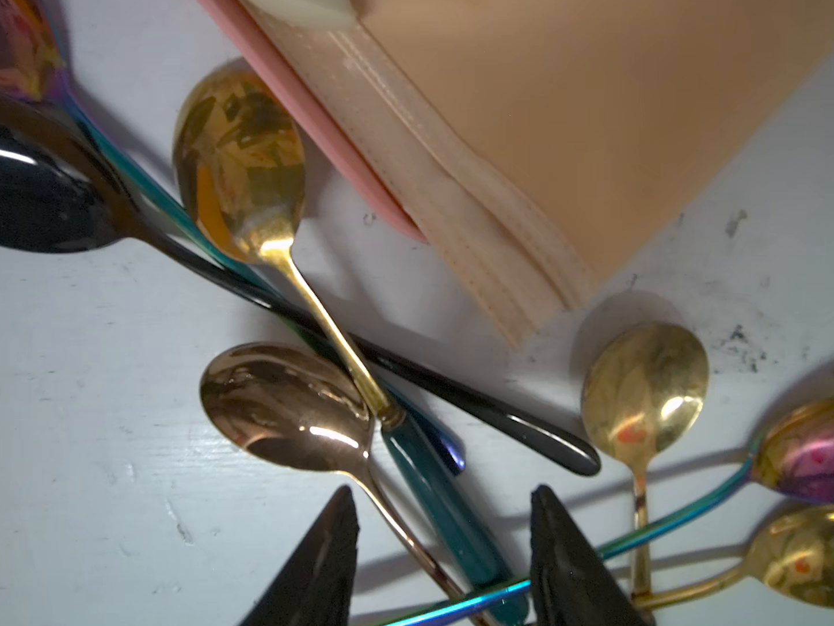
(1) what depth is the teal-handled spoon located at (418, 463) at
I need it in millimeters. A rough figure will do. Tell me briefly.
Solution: About 116 millimetres.
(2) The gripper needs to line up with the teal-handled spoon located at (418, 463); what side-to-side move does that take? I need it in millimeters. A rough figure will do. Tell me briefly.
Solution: Maybe 6 millimetres left.
